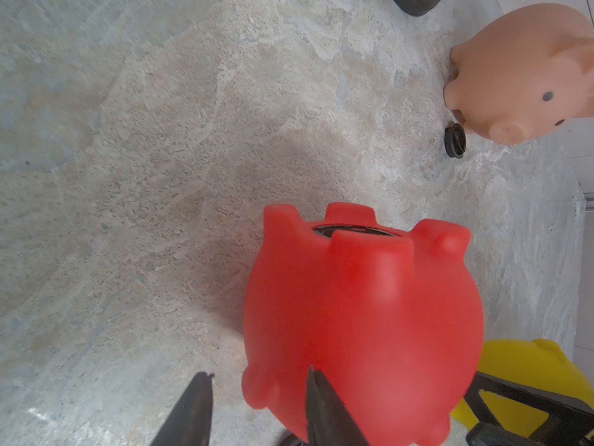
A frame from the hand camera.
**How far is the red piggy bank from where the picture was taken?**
10.0 cm.

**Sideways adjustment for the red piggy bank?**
Right by 3.5 cm.

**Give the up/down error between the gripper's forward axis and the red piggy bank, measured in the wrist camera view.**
Up by 1.7 cm.

